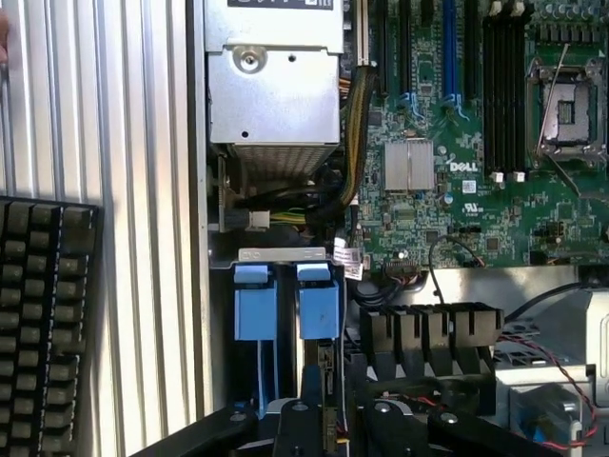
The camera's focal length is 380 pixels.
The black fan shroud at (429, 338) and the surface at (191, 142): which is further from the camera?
It's the black fan shroud at (429, 338).
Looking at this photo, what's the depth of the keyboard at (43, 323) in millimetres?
It's 298 mm away.
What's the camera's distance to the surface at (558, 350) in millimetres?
Roughly 289 mm from the viewpoint.
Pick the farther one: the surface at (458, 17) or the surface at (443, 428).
My answer is the surface at (458, 17).
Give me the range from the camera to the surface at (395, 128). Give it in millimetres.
It's 329 mm away.
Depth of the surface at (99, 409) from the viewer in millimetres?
It's about 336 mm away.
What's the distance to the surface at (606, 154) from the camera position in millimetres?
343 mm from the camera.
